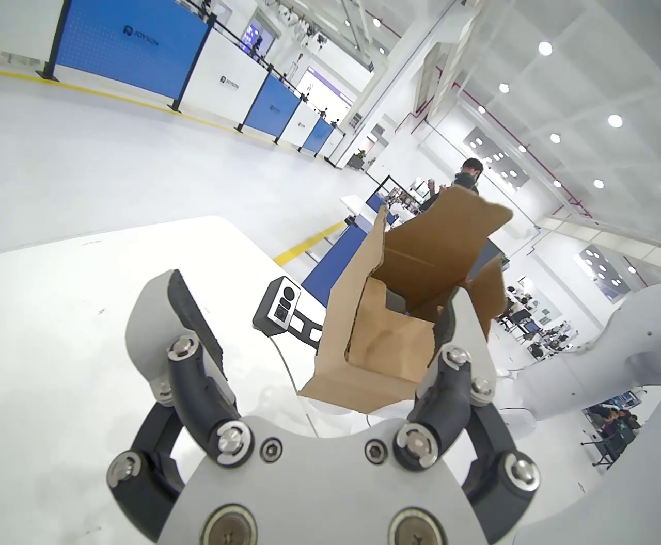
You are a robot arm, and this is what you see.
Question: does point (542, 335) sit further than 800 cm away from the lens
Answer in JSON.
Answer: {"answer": false}

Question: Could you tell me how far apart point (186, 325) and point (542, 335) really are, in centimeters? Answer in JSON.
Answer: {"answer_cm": 750.1}

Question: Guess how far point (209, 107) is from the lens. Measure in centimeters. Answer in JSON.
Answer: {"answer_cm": 341.7}

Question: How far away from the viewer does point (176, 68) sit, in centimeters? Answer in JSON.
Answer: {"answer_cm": 267.9}

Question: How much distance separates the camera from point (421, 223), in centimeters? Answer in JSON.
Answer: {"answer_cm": 14.1}

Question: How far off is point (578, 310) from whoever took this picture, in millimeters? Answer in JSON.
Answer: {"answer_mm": 5222}

